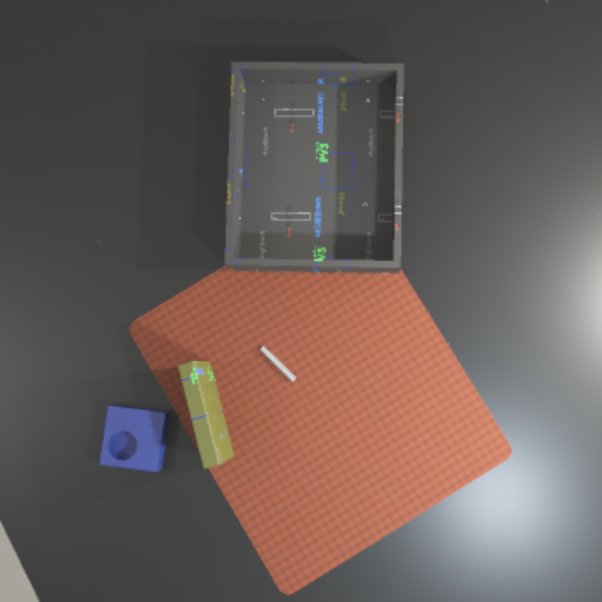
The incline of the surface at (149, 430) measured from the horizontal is 0°.
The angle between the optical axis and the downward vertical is 8°.
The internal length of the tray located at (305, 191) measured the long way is 22.6 centimeters.
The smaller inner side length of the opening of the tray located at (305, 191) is 18.7 centimeters.
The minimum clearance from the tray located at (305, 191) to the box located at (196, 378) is 11.4 centimeters.
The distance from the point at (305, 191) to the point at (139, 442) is 35.7 centimeters.
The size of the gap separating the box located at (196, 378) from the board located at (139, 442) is 4.4 centimeters.
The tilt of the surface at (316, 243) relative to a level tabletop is 0°.
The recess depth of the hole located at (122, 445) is 1.7 centimeters.
